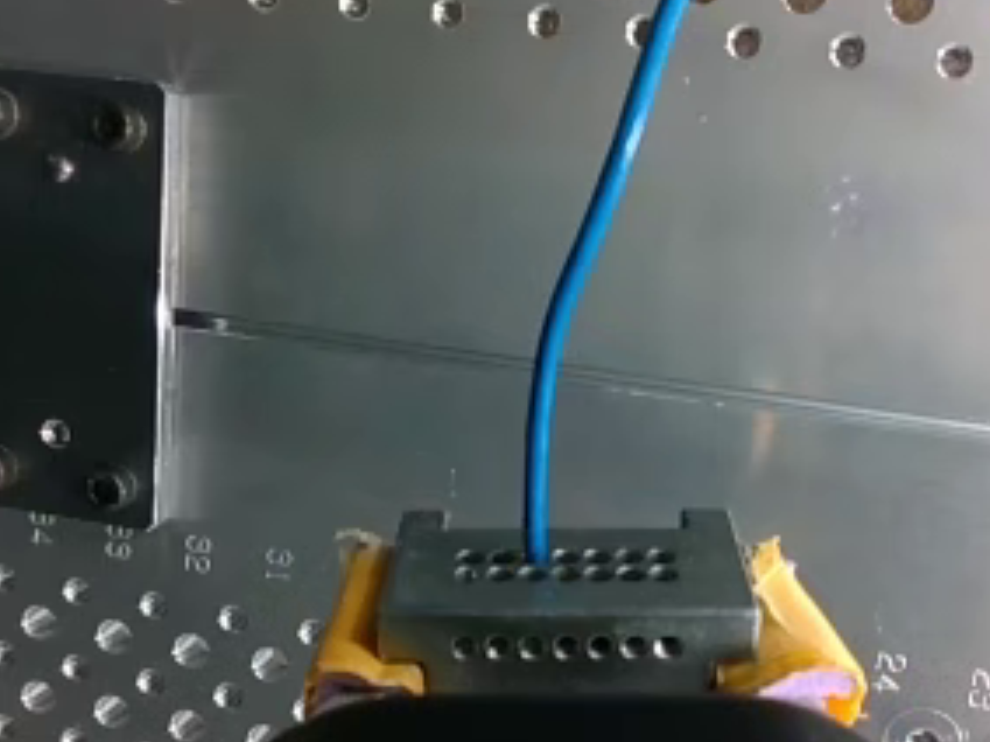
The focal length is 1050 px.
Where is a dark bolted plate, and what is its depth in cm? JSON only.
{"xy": [64, 292], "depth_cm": 23.7}
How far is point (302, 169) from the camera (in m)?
0.227
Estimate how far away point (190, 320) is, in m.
0.238
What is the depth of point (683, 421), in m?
0.225
